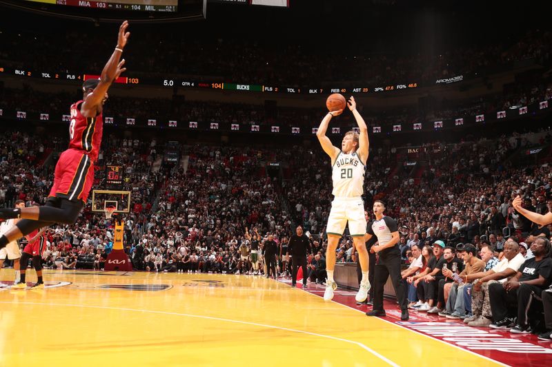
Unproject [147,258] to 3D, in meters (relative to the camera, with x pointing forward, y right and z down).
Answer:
(23.52, -6.11, 3.57)

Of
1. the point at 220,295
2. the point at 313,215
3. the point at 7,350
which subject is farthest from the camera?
the point at 313,215

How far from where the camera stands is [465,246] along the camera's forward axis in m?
8.53

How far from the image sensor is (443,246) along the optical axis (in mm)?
9438

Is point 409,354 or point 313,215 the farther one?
point 313,215

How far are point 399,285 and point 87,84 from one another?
17.4ft

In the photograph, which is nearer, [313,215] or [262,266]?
[262,266]

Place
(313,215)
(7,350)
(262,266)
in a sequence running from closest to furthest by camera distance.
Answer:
(7,350)
(262,266)
(313,215)

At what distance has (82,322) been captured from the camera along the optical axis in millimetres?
6141

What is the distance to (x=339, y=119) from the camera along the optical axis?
128 feet

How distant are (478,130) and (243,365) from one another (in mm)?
34648

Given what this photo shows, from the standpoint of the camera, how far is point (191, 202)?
101 ft

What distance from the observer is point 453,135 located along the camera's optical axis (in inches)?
1427

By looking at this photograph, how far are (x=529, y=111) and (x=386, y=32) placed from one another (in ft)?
48.8

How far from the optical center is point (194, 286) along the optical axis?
1356cm

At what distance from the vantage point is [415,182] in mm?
33188

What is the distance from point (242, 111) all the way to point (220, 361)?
36.6m

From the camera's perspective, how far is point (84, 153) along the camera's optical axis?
5652 mm

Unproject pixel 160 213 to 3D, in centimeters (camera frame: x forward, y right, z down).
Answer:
(2902, -677, 174)

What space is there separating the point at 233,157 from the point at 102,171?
32.3 ft

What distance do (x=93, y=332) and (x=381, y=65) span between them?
37530 mm

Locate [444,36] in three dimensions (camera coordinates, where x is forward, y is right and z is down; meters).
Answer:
(37.53, 12.73, -11.14)

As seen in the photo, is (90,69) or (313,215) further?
(90,69)
